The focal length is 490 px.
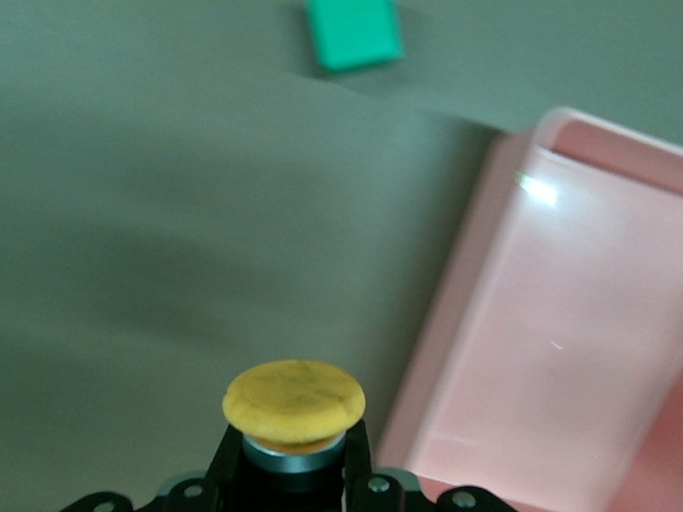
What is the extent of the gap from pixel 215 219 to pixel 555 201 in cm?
26.3

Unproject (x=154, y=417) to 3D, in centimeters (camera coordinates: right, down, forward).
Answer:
(-16.0, 13.9, 41.1)

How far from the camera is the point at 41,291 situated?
38.2 cm

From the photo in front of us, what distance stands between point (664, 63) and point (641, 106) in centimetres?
3.2

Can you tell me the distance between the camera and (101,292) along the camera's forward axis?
0.385 meters

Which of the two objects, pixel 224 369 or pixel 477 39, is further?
pixel 224 369

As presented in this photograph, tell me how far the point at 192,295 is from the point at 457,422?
250mm

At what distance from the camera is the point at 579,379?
418 mm

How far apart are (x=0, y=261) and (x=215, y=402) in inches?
8.05

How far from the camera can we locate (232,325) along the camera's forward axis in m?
0.395

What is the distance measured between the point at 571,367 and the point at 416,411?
159 millimetres

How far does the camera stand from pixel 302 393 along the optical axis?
0.133 meters

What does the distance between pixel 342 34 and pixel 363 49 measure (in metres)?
0.016

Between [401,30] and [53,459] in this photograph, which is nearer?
[401,30]

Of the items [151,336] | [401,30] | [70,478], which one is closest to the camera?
[401,30]

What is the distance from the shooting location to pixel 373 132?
1.201 feet

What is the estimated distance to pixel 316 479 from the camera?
0.413ft

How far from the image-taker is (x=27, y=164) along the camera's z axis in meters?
0.360

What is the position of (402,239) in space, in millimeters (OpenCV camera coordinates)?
(48, -13, 385)

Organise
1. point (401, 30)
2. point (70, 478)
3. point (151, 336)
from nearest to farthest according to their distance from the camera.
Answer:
1. point (401, 30)
2. point (151, 336)
3. point (70, 478)

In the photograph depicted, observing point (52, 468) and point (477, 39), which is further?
point (52, 468)

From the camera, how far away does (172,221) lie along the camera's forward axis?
14.75 inches

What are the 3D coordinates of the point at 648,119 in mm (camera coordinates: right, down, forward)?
(230, -103, 373)
